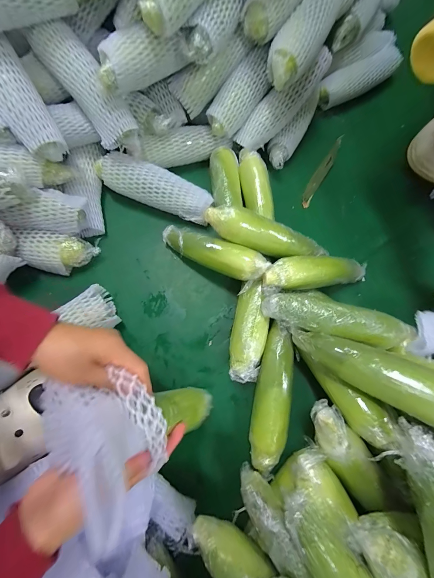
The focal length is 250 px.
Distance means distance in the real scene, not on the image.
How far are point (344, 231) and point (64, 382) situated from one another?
0.52 meters

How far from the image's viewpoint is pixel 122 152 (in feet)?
1.54

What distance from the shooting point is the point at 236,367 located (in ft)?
1.31

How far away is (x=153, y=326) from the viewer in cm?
45.9

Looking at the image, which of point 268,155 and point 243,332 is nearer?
point 243,332

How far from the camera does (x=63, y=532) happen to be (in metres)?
0.22

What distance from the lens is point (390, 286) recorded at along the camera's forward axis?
491 millimetres

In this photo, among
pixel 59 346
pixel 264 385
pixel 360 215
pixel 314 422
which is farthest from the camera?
pixel 360 215

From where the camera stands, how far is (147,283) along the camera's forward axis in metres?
0.48

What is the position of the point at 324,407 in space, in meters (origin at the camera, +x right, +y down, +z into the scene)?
(0.147, 0.162, 0.350)

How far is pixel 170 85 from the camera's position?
46.2 cm

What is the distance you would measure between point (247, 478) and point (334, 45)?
777mm

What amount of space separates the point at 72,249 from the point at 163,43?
349mm

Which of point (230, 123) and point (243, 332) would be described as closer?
point (243, 332)

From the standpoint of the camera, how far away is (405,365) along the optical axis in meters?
0.31

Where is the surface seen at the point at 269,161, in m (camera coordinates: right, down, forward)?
(0.108, -0.262, 0.522)

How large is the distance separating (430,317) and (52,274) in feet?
2.05

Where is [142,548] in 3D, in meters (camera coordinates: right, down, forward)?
(-0.096, 0.333, 0.330)

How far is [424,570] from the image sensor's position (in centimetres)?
25.7

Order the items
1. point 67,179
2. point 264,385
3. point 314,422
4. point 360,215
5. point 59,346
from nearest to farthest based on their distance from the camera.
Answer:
point 59,346, point 314,422, point 264,385, point 67,179, point 360,215

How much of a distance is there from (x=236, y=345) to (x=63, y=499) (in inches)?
10.35

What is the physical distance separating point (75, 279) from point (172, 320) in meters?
0.20

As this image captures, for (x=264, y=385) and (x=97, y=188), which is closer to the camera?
(x=264, y=385)
